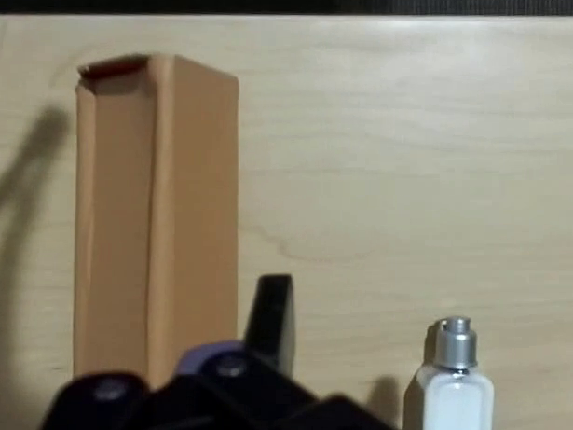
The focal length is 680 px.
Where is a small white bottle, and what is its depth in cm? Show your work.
Pixel: (457, 409)
Edge pixels: (420, 388), (491, 383)
Apparent size = √((491 − 420)² + (388 − 383)²) = 71 px
Physical size ≈ 3.0 cm
Distance = focal length × physical size / apparent size = 680 × 3.0 / 71 = 28.7 cm
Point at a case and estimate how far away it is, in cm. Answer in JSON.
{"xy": [194, 203], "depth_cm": 25.4}
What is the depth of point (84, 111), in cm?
28.2
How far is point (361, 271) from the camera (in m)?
0.309
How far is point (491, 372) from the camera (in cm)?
32.0
